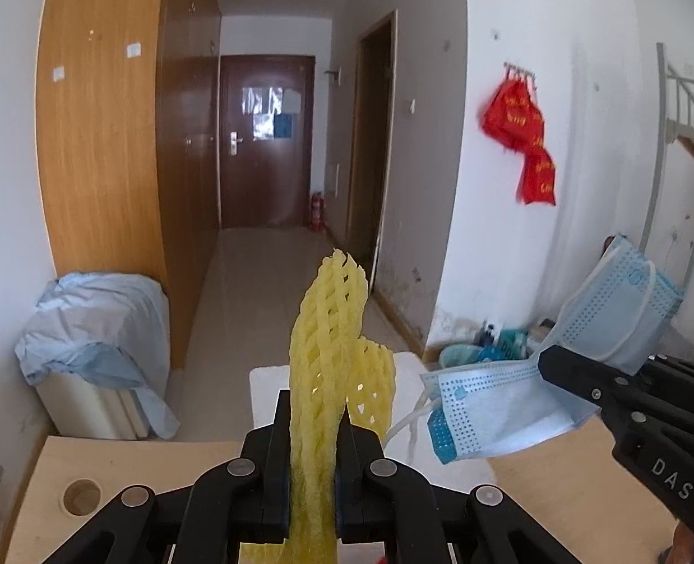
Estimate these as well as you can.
Find the depth of point (x=408, y=156).
Answer:
1.9 m
In terms of depth, which comes first from the camera: point (x=569, y=176) or point (x=359, y=128)?
Answer:
point (x=569, y=176)
Point (x=524, y=320) vs point (x=492, y=386): is the first one nearer the camera? Write 1 for yes and 0 for no.
Answer:
0
Please tell me whether point (x=491, y=453) or point (x=121, y=461) is farther from the camera.
Answer:
point (x=121, y=461)
